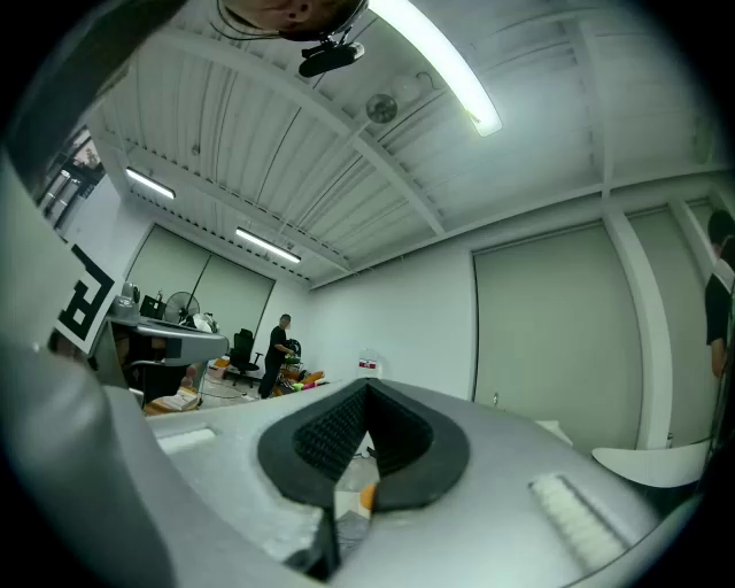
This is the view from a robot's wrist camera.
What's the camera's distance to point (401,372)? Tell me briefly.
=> The range from the camera to point (401,372) is 1.83 meters.
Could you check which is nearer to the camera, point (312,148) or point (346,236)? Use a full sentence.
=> Checking point (312,148) against point (346,236), the one with less depth is point (312,148).
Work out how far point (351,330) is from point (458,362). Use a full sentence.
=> Taking depth into account, point (351,330) and point (458,362) are 1.64 meters apart.
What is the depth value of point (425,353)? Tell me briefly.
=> The scene depth at point (425,353) is 1.73 meters.
